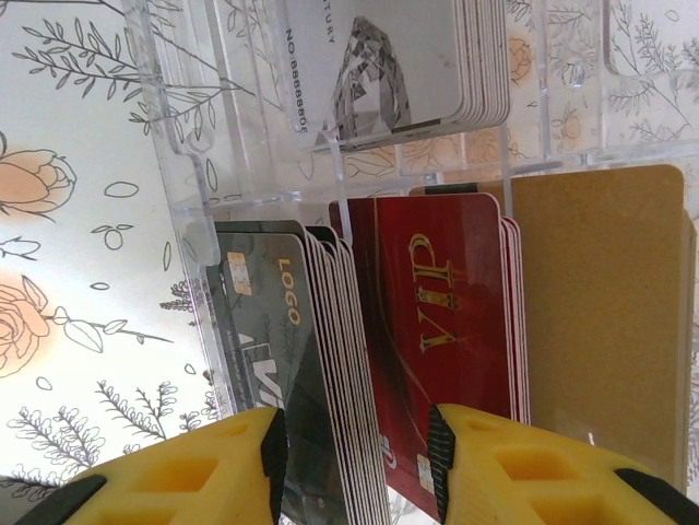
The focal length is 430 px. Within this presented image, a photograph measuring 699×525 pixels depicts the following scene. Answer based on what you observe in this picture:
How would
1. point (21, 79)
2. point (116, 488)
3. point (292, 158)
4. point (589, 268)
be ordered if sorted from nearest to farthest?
point (116, 488), point (589, 268), point (21, 79), point (292, 158)

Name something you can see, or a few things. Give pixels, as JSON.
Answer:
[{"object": "clear acrylic rack", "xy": [180, 164]}]

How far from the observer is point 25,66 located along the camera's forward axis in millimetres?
105

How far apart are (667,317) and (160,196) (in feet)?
0.409

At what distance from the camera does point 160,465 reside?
0.224 ft

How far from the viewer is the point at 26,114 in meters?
0.106

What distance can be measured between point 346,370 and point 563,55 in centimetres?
17.4

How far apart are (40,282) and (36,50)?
0.059 meters

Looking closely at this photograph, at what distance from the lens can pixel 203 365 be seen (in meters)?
0.134

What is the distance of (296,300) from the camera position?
3.61 inches

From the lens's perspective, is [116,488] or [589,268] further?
[589,268]

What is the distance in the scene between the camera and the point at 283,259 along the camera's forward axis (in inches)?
3.60

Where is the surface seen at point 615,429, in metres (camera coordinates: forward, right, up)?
(0.086, 0.054, -0.034)

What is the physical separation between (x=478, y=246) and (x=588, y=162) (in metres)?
0.155

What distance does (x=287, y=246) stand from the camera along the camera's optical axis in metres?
0.089

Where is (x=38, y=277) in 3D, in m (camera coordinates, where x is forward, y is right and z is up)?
(0.112, -0.083, -0.004)

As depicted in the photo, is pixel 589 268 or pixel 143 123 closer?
pixel 589 268

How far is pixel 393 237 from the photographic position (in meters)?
0.100
